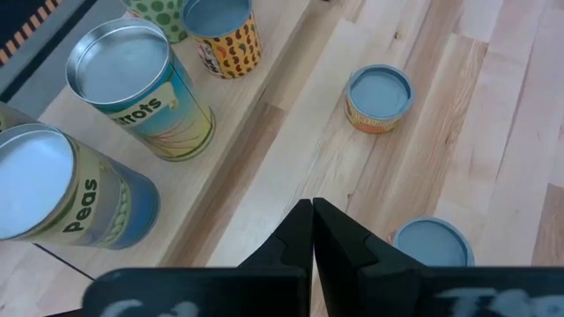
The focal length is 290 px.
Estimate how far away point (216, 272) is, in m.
0.035
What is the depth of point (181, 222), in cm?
24.2
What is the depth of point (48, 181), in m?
0.156
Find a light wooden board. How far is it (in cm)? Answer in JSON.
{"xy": [182, 179], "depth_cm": 25.5}
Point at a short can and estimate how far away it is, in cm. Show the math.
Pixel: (218, 20)
Edges: (192, 39), (258, 39)
Apparent size = 258 - 192 = 66 px
Physical size ≈ 6.0 cm
Depth = focal length * physical size / apparent size = 290 * 6.0 / 66 = 26.4 cm
